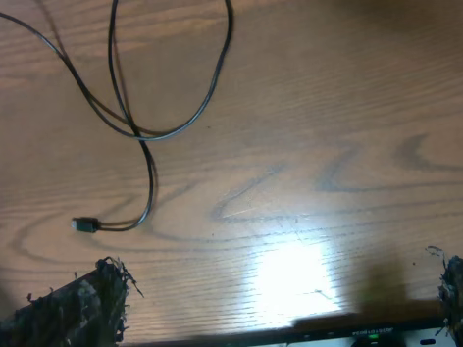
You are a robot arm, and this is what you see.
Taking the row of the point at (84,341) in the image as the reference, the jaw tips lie above it.
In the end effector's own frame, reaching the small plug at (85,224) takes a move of 25.4 centimetres left, 16.3 centimetres down and 28.1 centimetres forward.
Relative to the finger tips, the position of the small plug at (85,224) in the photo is higher.
